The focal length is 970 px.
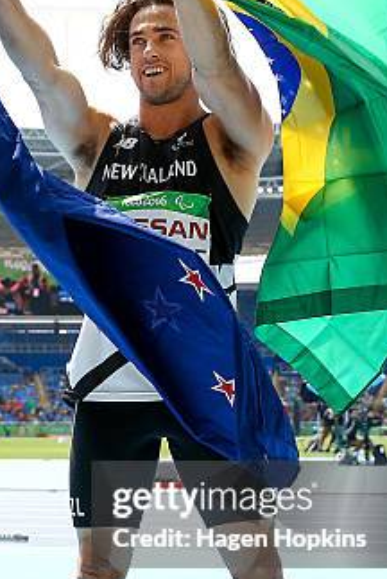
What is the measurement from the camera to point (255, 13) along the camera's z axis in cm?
279

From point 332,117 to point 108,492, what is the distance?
133 cm

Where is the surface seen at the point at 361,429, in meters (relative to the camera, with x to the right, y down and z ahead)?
(3.77, 3.15, 21.72)

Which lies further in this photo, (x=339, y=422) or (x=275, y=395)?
(x=339, y=422)

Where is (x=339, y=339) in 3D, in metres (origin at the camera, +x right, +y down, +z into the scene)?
(0.47, 0.16, 3.12)

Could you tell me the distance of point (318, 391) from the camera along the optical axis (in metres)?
3.20

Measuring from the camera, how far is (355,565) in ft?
25.0

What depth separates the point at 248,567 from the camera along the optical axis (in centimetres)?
290

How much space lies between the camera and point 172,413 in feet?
9.09

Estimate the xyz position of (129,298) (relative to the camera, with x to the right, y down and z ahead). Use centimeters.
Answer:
(-18, 3, 273)

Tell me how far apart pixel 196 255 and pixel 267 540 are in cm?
88

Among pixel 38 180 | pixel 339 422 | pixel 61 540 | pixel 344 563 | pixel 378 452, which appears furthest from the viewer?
pixel 339 422

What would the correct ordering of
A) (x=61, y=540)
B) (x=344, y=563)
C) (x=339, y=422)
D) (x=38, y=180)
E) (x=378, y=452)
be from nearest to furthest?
(x=38, y=180)
(x=344, y=563)
(x=61, y=540)
(x=378, y=452)
(x=339, y=422)

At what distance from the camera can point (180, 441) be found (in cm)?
294

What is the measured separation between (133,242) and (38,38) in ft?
2.47

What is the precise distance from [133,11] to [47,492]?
40.4 feet

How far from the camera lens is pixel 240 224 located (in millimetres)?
3095

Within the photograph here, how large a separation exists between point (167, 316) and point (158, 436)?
47 cm

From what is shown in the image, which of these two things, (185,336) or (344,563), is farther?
(344,563)

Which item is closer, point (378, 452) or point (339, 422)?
point (378, 452)

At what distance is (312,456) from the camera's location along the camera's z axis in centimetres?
2474

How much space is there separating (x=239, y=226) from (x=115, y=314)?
0.58m

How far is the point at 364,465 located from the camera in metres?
20.0
